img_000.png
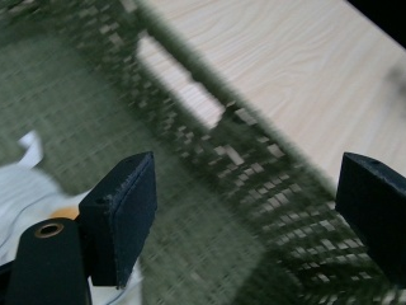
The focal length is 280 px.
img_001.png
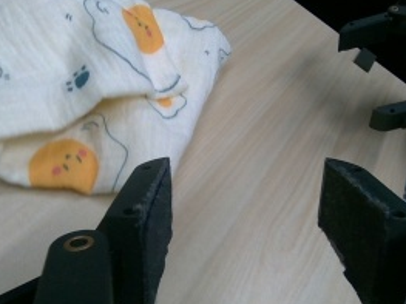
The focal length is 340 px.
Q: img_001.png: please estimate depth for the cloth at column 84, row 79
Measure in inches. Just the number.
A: 7.2
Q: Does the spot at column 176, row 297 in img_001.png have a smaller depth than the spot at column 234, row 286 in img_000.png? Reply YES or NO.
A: YES
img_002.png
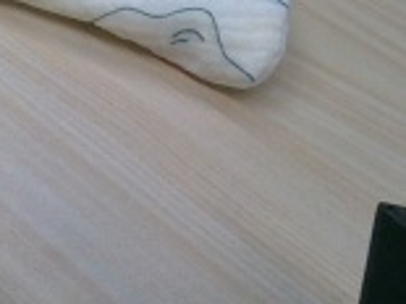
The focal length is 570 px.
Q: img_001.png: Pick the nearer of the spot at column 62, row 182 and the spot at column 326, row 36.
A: spot at column 62, row 182
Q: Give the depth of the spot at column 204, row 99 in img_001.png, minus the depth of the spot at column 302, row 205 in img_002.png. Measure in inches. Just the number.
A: 2.2
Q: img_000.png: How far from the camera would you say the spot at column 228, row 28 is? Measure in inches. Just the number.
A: 15.0
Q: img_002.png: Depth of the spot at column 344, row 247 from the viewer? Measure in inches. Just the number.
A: 6.7
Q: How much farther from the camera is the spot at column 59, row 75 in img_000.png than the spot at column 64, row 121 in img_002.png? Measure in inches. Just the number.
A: 3.7
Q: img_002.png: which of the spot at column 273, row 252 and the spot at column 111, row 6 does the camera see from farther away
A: spot at column 111, row 6
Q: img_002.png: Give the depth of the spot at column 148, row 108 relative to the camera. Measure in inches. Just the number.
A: 7.3
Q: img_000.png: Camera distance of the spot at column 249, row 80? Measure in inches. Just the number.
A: 13.5
